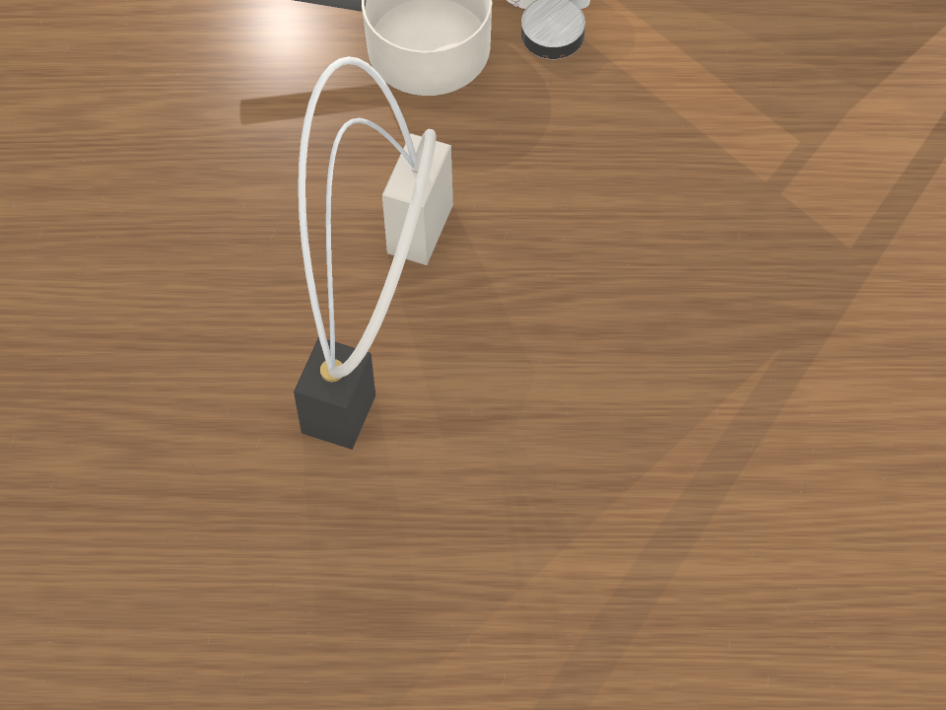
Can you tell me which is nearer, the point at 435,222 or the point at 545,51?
the point at 435,222

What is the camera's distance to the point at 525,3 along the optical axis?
267.7cm

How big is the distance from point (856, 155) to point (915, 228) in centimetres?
13.0

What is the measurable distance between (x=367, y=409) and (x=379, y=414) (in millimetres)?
21

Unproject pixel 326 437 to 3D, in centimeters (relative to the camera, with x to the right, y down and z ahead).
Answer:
(-17.4, 9.8, 236.5)

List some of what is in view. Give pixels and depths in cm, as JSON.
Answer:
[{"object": "can", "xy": [553, 29], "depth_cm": 263.3}]

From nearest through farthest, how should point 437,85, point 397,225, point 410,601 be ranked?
point 410,601
point 397,225
point 437,85

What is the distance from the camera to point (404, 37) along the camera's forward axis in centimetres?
266.7

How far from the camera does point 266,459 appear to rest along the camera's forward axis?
2.367 metres

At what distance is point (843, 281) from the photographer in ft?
8.134

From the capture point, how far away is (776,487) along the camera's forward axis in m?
2.342

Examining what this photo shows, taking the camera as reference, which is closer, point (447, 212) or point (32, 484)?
point (32, 484)

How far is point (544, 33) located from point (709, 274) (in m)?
0.409

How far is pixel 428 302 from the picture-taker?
8.105 ft

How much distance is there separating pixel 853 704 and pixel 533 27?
3.243 ft

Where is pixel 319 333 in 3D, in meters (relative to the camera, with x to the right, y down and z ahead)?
(-0.175, -0.024, 2.266)

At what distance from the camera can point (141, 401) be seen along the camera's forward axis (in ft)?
7.894

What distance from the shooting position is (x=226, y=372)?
2425 millimetres
